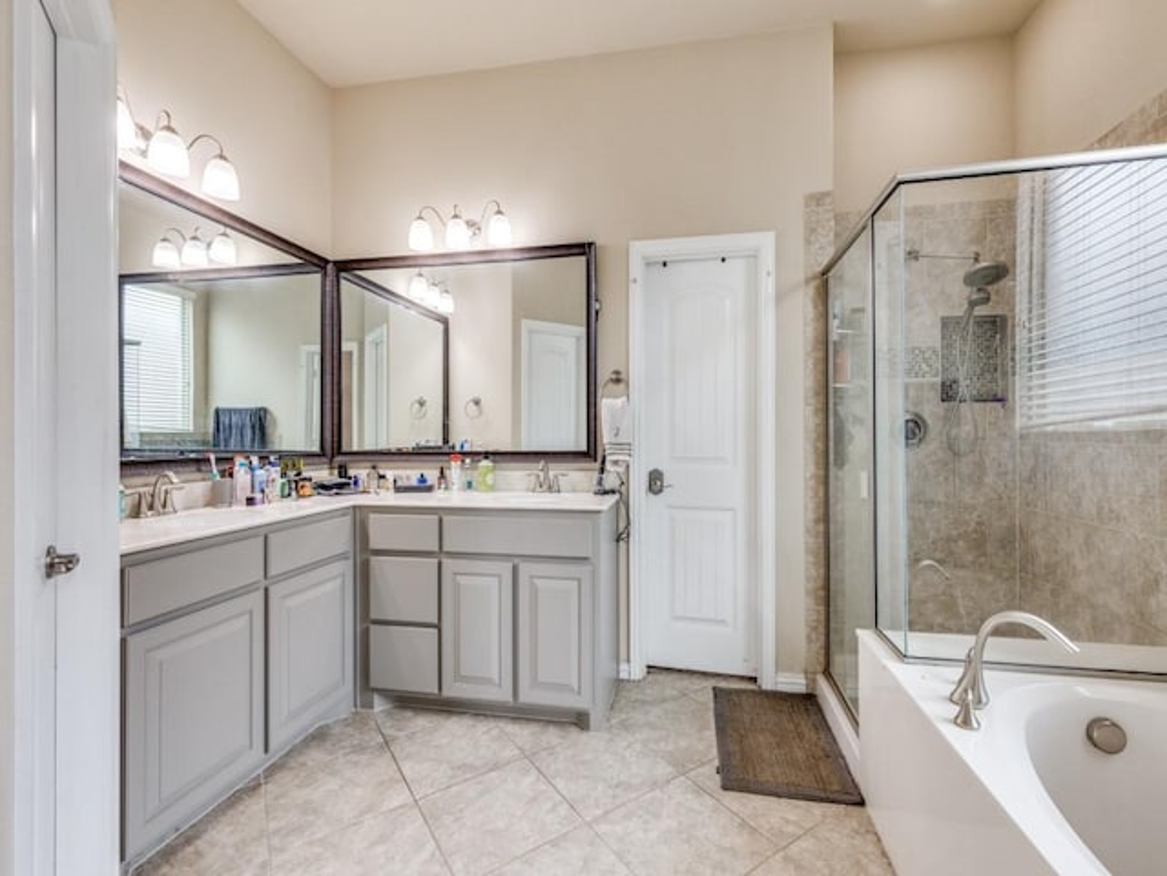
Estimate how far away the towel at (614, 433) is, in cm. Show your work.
Edge pixels: (615, 397), (619, 462)
True span ≈ 29.4 cm
Apparent span = √((619 - 615)² + (462 - 397)²) = 65 px
Focal length ≈ 580 px
Distance = focal length × true span / apparent span = 580 × 29.4 / 65 = 262.3 cm
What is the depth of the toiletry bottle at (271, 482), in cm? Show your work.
Edge pixels: (270, 456), (273, 501)
True span ≈ 19.2 cm
Apparent span = √((273 - 270)² + (501 - 456)²) = 45 px
Distance = focal length × true span / apparent span = 580 × 19.2 / 45 = 247.5 cm
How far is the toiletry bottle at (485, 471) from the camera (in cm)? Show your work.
Edge pixels: (485, 454), (485, 491)
True span ≈ 17.9 cm
Apparent span = 491 - 454 = 37 px
Distance = focal length × true span / apparent span = 580 × 17.9 / 37 = 280.6 cm
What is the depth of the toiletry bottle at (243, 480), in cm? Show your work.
Edge pixels: (243, 455), (243, 505)
True span ≈ 19.9 cm
Apparent span = 505 - 455 = 50 px
Distance = focal length × true span / apparent span = 580 × 19.9 / 50 = 230.8 cm
